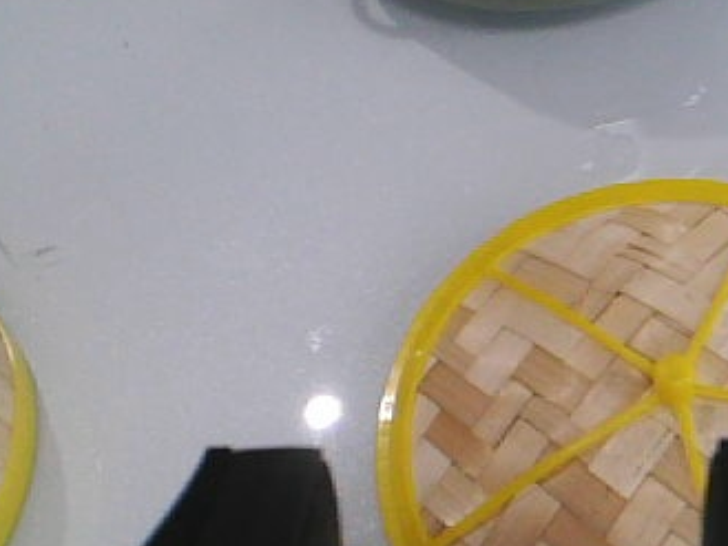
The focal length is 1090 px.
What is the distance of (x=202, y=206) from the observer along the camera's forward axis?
0.528 metres

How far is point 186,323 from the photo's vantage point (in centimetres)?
48.9

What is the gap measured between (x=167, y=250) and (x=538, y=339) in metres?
0.194

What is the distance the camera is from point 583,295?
41.0 cm

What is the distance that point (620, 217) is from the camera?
0.439 m

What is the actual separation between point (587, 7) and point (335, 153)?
152mm

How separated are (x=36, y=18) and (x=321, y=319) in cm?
28.7

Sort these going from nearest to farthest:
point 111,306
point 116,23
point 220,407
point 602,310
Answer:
point 602,310 < point 220,407 < point 111,306 < point 116,23

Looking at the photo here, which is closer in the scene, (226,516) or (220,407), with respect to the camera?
(226,516)

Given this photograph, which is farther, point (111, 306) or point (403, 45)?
point (403, 45)

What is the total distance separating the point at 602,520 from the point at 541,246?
12.3cm

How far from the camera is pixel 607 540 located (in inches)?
14.00

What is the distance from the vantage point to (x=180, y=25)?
61.2 centimetres

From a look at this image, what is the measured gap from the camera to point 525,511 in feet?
1.219

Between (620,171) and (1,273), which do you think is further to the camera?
(1,273)

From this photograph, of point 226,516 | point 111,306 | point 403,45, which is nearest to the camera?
point 226,516

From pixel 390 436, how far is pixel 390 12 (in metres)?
0.262

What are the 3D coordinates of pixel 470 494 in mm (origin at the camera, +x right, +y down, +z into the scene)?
(37, 78, 384)

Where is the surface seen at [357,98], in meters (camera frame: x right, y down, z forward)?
(-0.003, -0.088, 0.548)

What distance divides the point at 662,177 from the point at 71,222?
0.279m

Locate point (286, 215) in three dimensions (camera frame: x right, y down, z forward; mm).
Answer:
(-36, -27, 513)

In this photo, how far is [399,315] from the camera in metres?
0.466

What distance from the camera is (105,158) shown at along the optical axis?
0.561 meters
